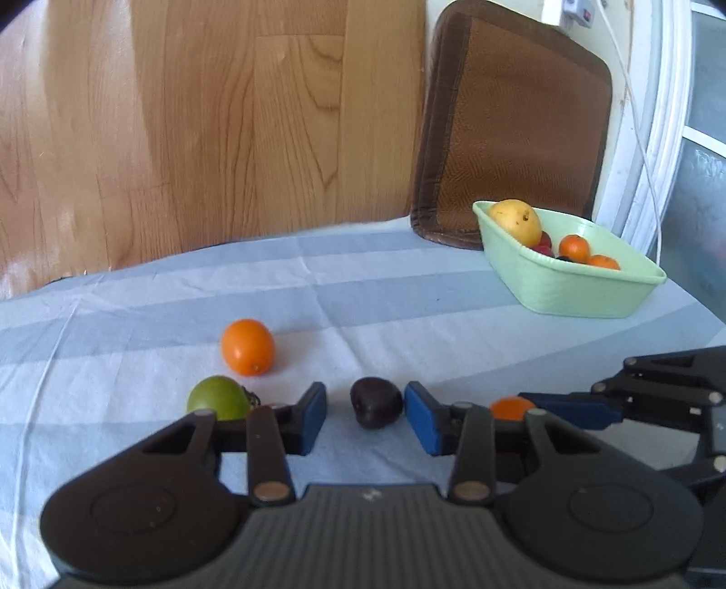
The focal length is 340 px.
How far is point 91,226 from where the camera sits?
265 millimetres

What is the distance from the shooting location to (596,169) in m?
0.468

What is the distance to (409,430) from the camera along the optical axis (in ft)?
0.524

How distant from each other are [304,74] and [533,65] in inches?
11.24

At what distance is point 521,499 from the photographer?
53 mm

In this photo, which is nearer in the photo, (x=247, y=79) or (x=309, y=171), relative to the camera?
(x=247, y=79)

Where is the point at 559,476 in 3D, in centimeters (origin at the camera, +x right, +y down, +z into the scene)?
(4.0, 3.5, 5.8)

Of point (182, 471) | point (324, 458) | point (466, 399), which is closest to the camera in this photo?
point (182, 471)

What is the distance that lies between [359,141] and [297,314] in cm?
21.7

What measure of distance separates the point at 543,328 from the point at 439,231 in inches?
7.71

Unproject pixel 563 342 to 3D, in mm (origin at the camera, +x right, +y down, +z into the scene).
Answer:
(144, 23, 225)

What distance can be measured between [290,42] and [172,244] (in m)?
0.246

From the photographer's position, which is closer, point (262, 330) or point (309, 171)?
point (262, 330)

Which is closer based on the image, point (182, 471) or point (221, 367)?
point (182, 471)

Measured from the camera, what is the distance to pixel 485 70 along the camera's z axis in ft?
0.989

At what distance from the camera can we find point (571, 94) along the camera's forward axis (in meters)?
0.352

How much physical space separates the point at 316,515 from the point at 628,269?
371 millimetres

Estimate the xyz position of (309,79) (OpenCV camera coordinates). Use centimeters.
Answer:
(-6.2, -23.3, 27.8)

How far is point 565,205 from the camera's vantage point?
483 millimetres

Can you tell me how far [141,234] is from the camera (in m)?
0.298

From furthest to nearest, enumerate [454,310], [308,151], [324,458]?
[308,151] > [454,310] > [324,458]

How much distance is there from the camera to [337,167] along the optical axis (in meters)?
0.349

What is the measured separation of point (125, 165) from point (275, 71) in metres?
0.179
